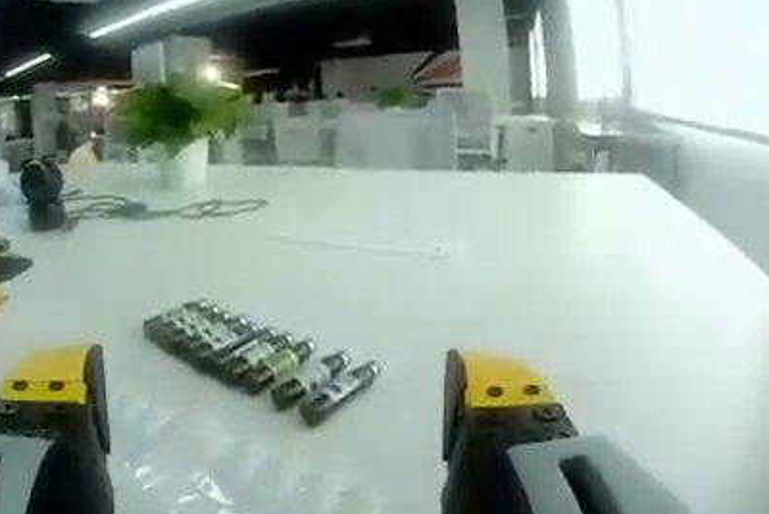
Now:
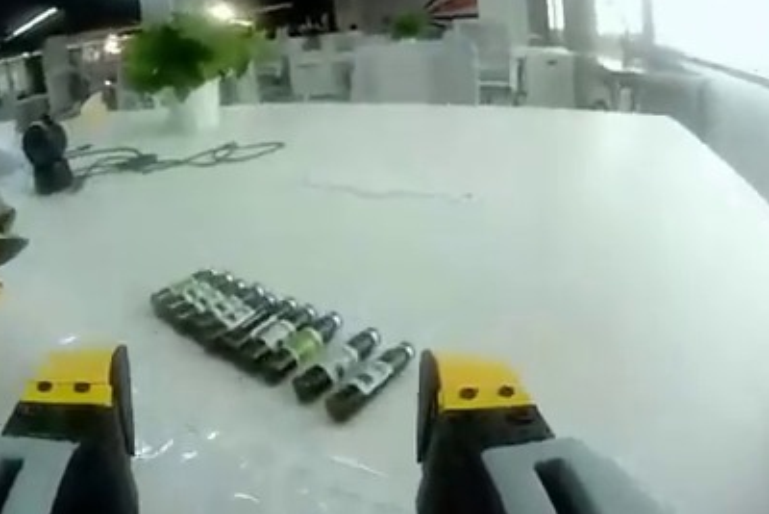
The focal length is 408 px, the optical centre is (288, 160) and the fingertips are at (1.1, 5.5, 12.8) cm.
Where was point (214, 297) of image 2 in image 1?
[202, 323]
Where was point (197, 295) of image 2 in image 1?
[186, 322]
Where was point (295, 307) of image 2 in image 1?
[274, 334]
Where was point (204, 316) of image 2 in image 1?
[193, 339]
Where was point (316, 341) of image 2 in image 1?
[292, 361]
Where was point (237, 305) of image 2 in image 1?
[222, 330]
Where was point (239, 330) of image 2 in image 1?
[224, 350]
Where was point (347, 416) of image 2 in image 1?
[318, 421]
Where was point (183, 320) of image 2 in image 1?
[173, 342]
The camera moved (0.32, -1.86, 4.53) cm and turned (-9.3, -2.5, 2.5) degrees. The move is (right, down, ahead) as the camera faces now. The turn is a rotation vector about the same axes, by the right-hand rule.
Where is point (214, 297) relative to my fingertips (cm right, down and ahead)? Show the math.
Same point in image 1: (202, 323)
Lens distortion: too large to triangulate
Estimated depth: about 31.0 cm
Right of the camera: about -5.9 cm
Down from the camera: about 11.0 cm
Offset = (right, down, depth) - fingertips = (-5.9, 11.0, 31.0) - (1.1, 5.5, 12.8) = (-7.0, 5.5, 18.2) cm
Between the fingers? no
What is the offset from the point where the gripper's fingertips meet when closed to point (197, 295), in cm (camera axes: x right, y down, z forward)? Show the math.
Same point in image 1: (186, 322)
Lens distortion: too large to triangulate
Estimated depth: about 31.5 cm
Right of the camera: about -7.4 cm
Down from the camera: about 11.1 cm
Offset = (right, down, depth) - fingertips = (-7.4, 11.1, 31.5) - (1.1, 5.5, 12.8) = (-8.5, 5.6, 18.7) cm
Between the fingers? no
